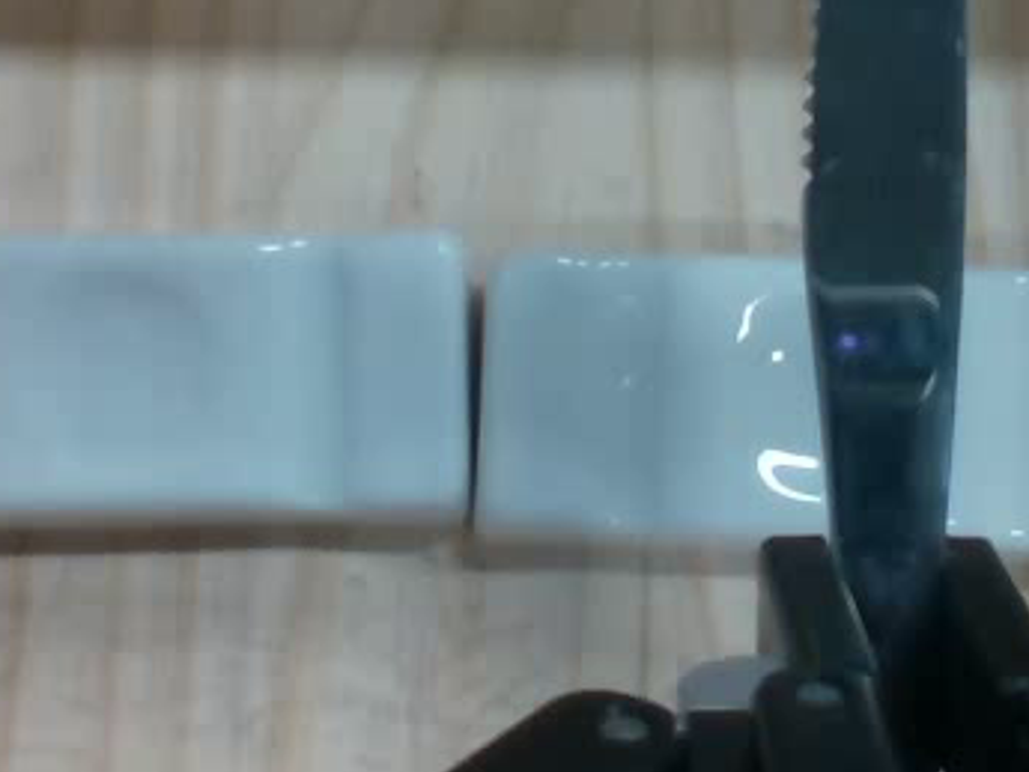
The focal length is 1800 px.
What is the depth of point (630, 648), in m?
0.29
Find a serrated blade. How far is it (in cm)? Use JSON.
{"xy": [890, 19], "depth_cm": 16.8}
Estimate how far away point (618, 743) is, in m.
0.13
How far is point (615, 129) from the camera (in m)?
0.31
